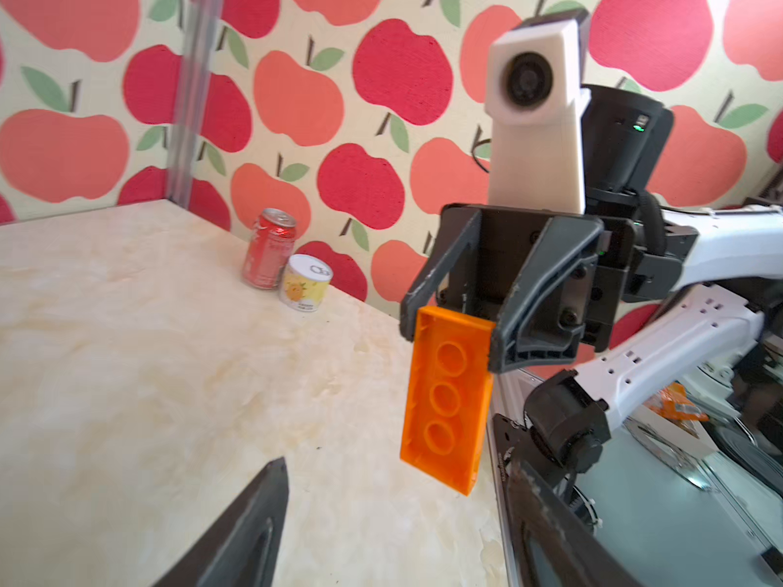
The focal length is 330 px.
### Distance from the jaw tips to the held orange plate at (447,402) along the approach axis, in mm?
The held orange plate at (447,402) is 25 mm ahead.

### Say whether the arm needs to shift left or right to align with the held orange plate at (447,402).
Right for the held orange plate at (447,402).

